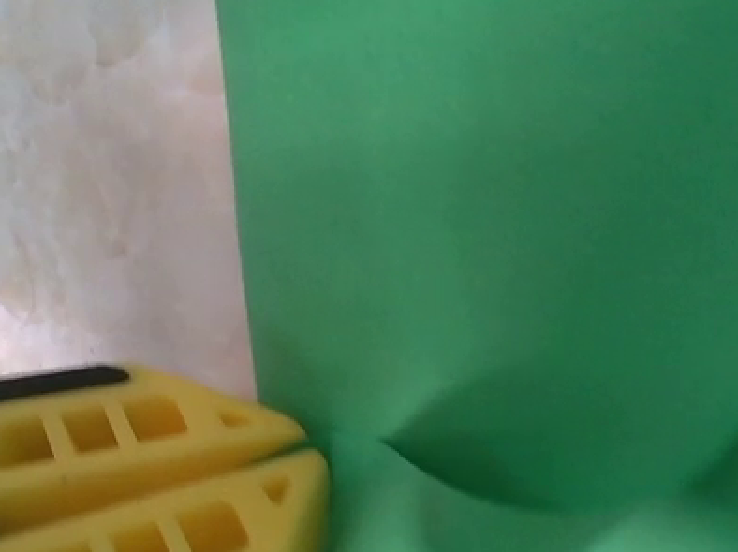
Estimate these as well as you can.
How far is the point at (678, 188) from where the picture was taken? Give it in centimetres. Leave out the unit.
9.2
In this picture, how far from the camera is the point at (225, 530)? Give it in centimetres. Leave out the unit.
11.3
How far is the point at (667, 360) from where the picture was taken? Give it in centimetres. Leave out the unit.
9.6
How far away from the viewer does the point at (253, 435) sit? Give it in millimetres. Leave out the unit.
127
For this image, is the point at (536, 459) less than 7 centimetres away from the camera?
No.
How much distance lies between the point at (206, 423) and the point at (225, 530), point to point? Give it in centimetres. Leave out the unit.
2.0
